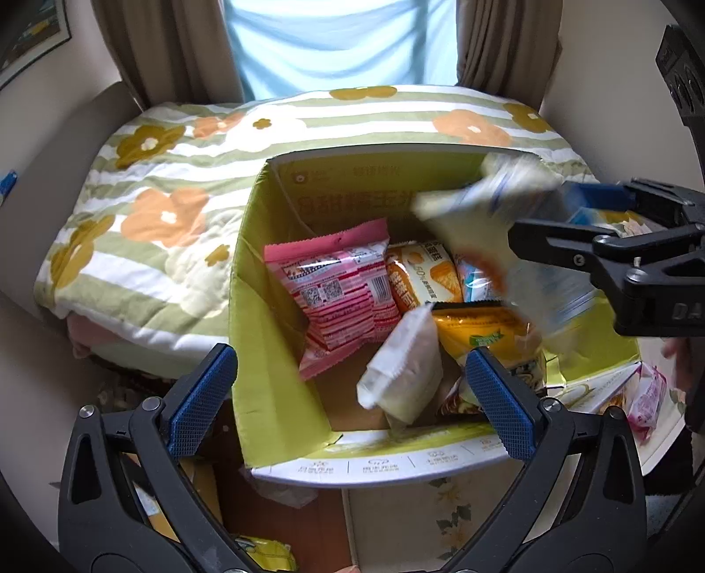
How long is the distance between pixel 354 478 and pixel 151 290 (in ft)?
1.819

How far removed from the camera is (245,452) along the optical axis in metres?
0.112

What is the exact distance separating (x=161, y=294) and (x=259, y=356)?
18.02 inches

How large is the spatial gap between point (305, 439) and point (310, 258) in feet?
0.464

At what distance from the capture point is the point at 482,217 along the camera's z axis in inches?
4.97

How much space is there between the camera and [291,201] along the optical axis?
27.9cm

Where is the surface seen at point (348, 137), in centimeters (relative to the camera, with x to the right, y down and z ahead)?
(-1.3, -40.9, 78.0)

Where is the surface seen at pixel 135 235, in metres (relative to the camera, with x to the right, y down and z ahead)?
(-0.525, -0.082, 0.497)

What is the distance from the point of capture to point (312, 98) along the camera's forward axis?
909 mm

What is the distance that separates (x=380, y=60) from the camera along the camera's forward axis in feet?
3.537

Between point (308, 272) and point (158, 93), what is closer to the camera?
point (308, 272)

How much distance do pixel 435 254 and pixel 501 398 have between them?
8.04 inches

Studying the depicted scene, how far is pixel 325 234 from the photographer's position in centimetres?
32.6

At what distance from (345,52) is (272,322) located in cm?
138.2

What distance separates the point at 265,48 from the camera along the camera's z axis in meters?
0.954

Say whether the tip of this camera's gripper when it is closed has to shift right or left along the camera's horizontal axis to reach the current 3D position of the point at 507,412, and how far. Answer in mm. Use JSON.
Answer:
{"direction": "right", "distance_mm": 50}

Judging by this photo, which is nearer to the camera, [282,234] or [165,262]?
[282,234]

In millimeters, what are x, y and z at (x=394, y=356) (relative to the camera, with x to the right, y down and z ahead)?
(28, 58, 175)

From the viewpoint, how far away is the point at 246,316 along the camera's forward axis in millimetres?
167

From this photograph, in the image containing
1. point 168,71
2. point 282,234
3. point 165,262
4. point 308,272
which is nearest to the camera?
point 308,272

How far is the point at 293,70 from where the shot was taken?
1083 millimetres

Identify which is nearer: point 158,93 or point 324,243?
point 324,243

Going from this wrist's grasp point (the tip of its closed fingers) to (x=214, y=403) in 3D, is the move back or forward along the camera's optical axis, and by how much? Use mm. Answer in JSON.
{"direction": "back", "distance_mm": 49}

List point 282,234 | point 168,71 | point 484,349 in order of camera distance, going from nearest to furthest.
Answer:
point 484,349 < point 282,234 < point 168,71

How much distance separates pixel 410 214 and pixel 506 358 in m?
0.196

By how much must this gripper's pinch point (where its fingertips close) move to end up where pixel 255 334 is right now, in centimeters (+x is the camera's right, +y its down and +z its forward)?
(-6.5, 0.9, 3.9)

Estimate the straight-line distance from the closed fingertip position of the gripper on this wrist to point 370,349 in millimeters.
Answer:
136
